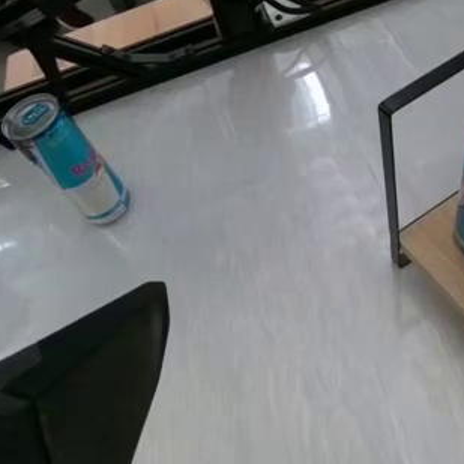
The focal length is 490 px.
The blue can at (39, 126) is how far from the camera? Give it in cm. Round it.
40cm
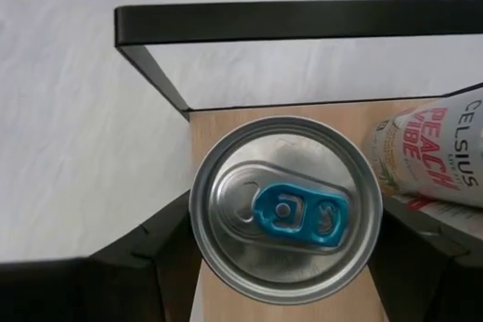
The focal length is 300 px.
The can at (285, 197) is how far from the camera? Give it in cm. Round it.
9cm
